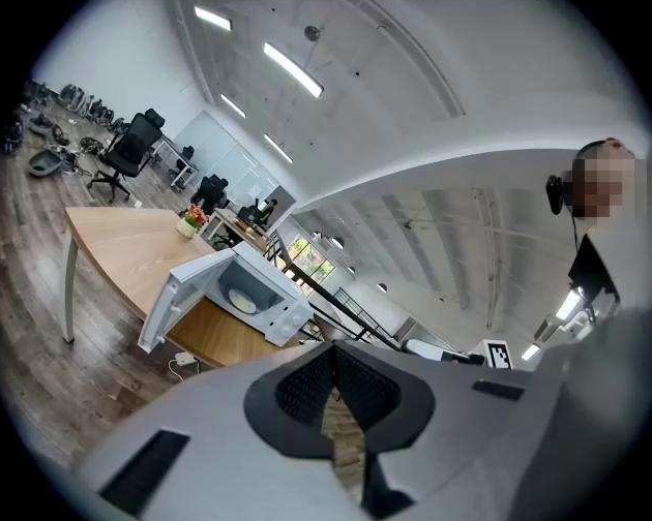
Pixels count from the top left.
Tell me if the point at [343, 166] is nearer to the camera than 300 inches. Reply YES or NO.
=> YES
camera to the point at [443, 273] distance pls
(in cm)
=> 403 centimeters
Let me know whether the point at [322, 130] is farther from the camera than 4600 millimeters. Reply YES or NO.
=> NO
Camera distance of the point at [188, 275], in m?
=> 0.25 meters
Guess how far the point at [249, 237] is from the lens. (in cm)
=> 226 centimeters
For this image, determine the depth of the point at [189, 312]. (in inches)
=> 17 inches
